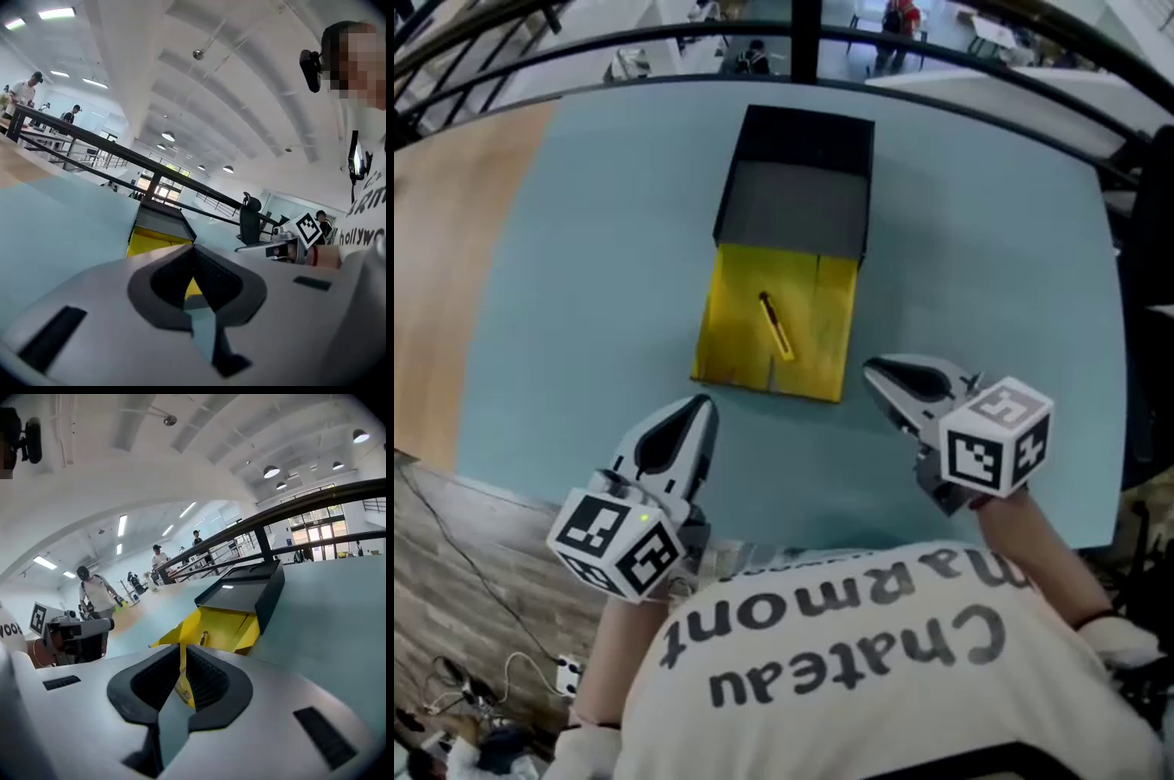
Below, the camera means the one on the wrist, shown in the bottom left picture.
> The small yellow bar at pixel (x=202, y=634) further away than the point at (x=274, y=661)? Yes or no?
yes
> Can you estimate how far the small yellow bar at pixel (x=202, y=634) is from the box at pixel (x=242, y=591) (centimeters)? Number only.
15.8
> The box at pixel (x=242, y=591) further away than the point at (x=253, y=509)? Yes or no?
no
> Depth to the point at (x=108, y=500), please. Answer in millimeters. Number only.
1213
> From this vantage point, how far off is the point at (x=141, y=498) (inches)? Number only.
61.7
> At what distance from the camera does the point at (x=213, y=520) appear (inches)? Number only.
187.6
